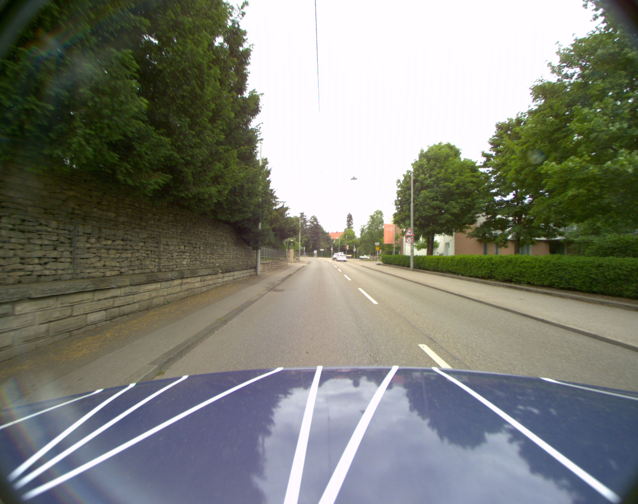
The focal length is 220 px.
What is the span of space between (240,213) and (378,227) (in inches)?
1772

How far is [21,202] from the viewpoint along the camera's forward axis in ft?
11.1

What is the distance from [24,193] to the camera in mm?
3408

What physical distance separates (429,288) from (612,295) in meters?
5.40

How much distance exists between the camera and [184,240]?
7.37 m

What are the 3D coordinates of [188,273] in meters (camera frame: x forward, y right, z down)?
(7.25, -4.26, 0.60)

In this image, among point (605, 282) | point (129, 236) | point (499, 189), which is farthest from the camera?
point (499, 189)

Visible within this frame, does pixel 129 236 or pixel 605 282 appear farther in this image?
pixel 605 282

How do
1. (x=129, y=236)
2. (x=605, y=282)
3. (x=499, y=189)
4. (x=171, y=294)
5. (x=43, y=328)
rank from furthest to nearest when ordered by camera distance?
(x=499, y=189) → (x=605, y=282) → (x=171, y=294) → (x=129, y=236) → (x=43, y=328)

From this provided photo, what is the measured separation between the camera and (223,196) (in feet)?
20.1

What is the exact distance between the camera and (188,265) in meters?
7.26

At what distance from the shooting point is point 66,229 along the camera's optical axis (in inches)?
156

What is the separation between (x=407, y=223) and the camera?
20.4 meters

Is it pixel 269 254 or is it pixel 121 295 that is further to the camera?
pixel 269 254

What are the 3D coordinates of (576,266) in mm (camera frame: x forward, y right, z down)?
(7575, 8675, 392)

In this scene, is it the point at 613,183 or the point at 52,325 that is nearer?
the point at 52,325

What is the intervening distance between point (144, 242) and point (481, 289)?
13.1m

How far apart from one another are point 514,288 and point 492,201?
921 centimetres

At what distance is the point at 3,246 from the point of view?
3.04 m

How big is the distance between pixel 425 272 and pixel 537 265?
8.88m

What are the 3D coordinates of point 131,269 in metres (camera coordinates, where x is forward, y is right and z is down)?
(5.06, -4.27, 0.33)

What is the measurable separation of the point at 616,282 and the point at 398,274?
36.5 feet

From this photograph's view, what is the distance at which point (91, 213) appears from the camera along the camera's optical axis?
14.4 ft
